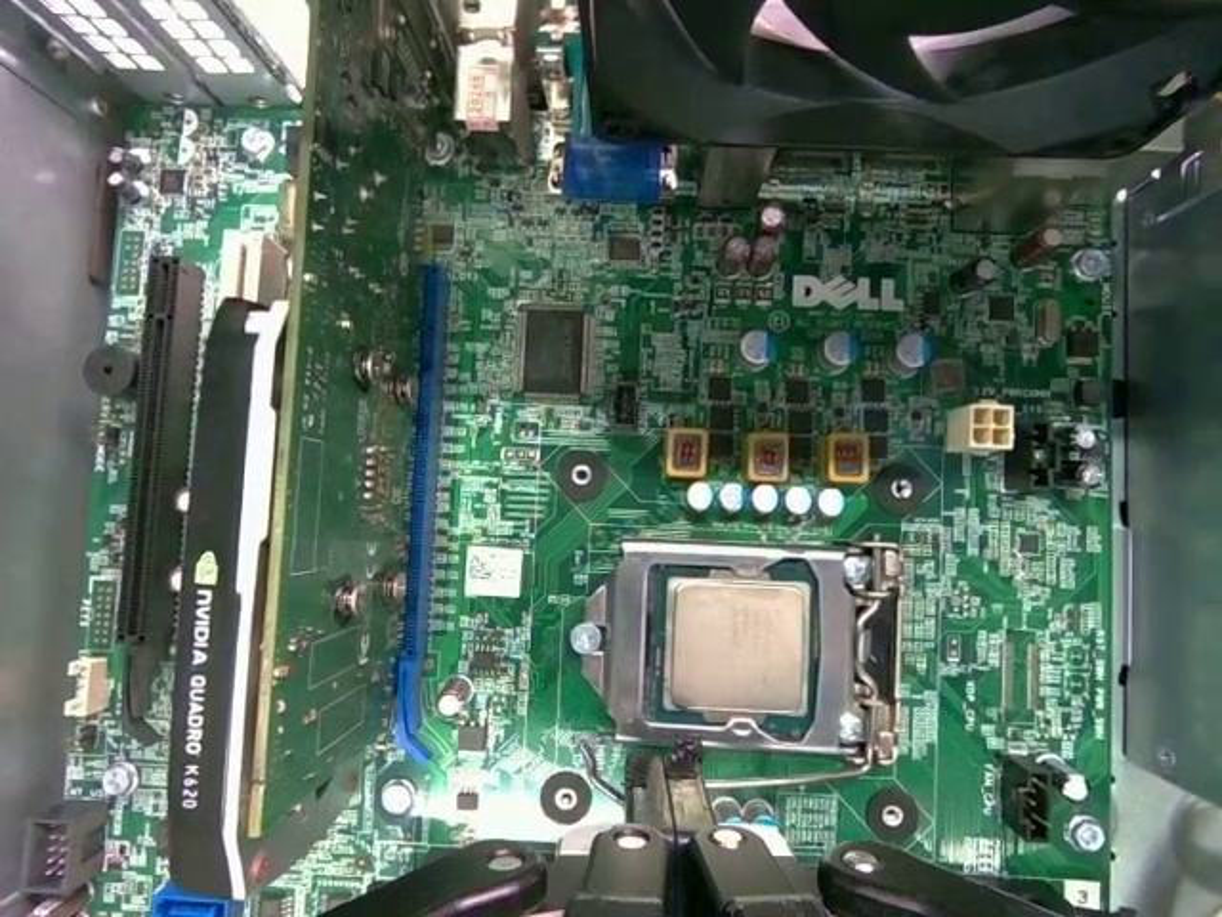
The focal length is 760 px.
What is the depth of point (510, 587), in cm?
17.8
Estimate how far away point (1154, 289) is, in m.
0.178
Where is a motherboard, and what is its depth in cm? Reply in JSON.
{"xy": [739, 482], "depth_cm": 17.5}
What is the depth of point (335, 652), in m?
0.129
